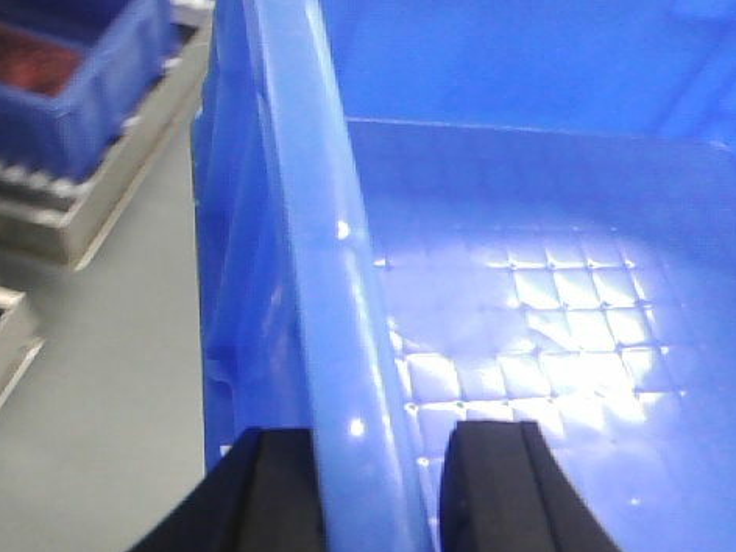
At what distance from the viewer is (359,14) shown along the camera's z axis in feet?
1.050

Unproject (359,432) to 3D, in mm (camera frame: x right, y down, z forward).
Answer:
(-1, 20, 101)

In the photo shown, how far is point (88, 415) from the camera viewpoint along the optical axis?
3.522 ft

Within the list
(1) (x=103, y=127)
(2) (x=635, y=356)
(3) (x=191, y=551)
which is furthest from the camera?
(1) (x=103, y=127)

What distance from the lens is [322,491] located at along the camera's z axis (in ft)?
0.321

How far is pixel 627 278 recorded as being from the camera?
366 mm

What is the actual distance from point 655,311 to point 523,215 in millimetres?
76

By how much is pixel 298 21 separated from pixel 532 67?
0.257 metres

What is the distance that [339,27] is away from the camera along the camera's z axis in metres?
0.324

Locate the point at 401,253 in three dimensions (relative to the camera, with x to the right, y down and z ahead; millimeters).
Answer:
(15, -10, 342)

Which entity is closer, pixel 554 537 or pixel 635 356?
pixel 554 537

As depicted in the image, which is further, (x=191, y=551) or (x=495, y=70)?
(x=495, y=70)

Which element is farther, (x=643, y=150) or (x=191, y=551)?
(x=643, y=150)

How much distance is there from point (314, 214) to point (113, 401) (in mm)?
1071

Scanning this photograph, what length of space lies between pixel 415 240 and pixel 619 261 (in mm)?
104

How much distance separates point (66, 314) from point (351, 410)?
117.1cm

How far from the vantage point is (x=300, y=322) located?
104mm

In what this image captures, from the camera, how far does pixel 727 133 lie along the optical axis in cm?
42.6

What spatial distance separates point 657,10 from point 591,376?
168 millimetres

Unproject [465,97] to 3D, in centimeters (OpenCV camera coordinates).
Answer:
(4.8, -8.9, 37.6)

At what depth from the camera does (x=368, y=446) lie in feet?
0.334

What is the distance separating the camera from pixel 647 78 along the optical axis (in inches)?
15.17

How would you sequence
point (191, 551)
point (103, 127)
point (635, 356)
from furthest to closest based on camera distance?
point (103, 127)
point (635, 356)
point (191, 551)
